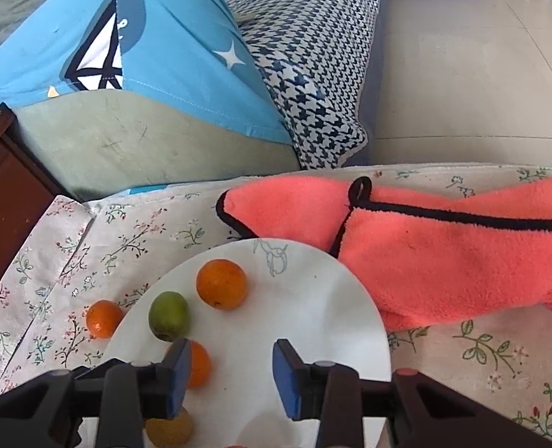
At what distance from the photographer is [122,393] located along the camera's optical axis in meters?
0.071

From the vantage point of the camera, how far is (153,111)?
31.9 centimetres

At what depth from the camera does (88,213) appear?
0.406m

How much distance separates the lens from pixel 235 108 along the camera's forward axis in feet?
1.003

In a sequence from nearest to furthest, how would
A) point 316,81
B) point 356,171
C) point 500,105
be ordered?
point 356,171
point 316,81
point 500,105

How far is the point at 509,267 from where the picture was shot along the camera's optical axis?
15.5 cm

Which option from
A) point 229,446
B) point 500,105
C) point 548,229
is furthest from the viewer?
point 500,105

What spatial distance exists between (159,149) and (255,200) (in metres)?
0.145

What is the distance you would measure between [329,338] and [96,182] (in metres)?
0.366

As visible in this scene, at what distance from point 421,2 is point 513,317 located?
1513 millimetres

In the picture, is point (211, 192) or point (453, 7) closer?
point (211, 192)

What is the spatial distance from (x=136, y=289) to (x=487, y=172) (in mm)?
300

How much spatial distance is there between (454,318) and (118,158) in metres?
0.364

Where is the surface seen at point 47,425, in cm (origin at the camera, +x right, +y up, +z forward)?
(-4.3, -3.8, 5.4)

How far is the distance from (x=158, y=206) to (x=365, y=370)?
10.90 inches

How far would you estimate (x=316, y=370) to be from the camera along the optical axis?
0.096m

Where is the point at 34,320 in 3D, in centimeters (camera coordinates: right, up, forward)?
(-26.1, -10.2, 33.6)

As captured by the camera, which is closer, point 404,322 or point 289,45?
point 404,322

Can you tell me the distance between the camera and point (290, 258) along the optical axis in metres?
0.238

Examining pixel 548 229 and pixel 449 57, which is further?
pixel 449 57

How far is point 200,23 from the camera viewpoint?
259mm

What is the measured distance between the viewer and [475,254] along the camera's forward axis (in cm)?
16.9

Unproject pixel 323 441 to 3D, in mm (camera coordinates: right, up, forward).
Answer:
(10, -39, 60)
